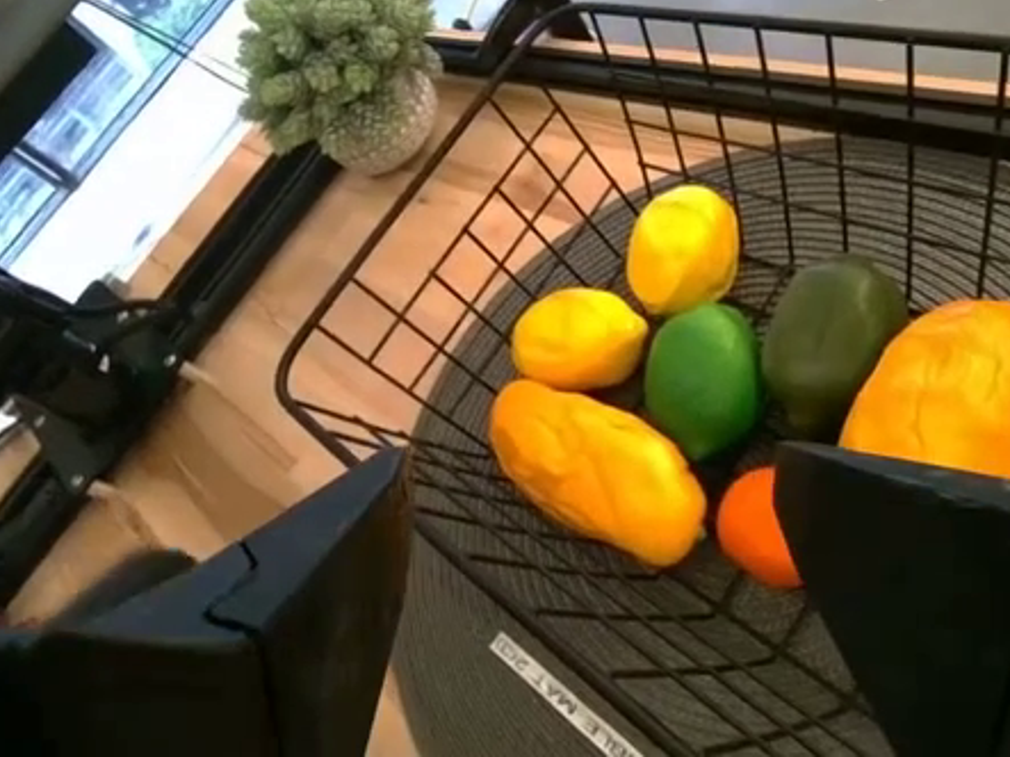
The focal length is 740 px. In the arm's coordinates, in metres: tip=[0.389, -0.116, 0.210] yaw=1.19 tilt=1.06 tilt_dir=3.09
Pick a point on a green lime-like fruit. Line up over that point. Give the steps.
Green lime-like fruit: at (701, 381)
Where the gripper would land: (865, 705)
Error right in the image: about -0.028 m
Error up in the image: about 0.119 m
Image right, in the arm's axes = (cos(yaw), sin(yaw)) = (cos(1.19), sin(1.19)) = (0.372, 0.928)
Image up, in the arm's axes = (-sin(yaw), cos(yaw)) = (-0.928, 0.372)
Move = error right * image right + error up * image up = -0.028 * (0.372, 0.928) + 0.119 * (-0.928, 0.372) = (-0.121, 0.018) m
Goal = tip + move = (0.389, -0.116) + (-0.121, 0.018) = (0.268, -0.098) m
Distance to move = sqrt((-0.121)^2 + 0.018^2) = 0.122 m
Lined up before moving (within 0.02 m)? 0.122 >= 0.02, so no
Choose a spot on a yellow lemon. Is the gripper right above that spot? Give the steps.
Yellow lemon: at (685, 231)
Where the gripper would land: (865, 705)
Error right in the image: about -0.023 m
Error up in the image: about 0.195 m
Image right, in the arm's axes = (cos(yaw), sin(yaw)) = (cos(1.19), sin(1.19)) = (0.372, 0.928)
Image up, in the arm's axes = (-sin(yaw), cos(yaw)) = (-0.928, 0.372)
Move = error right * image right + error up * image up = -0.023 * (0.372, 0.928) + 0.195 * (-0.928, 0.372) = (-0.190, 0.051) m
Goal = tip + move = (0.389, -0.116) + (-0.190, 0.051) = (0.199, -0.065) m
Distance to move = sqrt((-0.190)^2 + 0.051^2) = 0.197 m
Lined up (within 0.02 m)? 0.197 >= 0.02, so no
